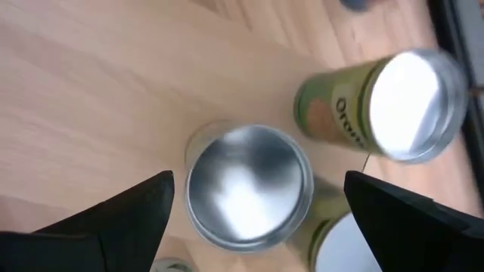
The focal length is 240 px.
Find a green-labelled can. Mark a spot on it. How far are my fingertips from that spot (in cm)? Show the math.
Where the fingertips would meet: pixel (264, 178), depth ≈ 10.9 cm
Green-labelled can: pixel (382, 109), depth ≈ 13.9 cm
Forward = object depth - fingertip depth = 13.9 - 10.9 = 3.0 cm
Right of the fingertips ≈ 7.1 cm
Down from the fingertips ≈ -3.4 cm
Straight-line distance = √(forward² + right² + down²) = √(3.0² + 7.1² + (-3.4)²) = 8.4 cm
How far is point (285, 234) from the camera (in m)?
0.138
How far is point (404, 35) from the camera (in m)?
0.299
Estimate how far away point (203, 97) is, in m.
0.213
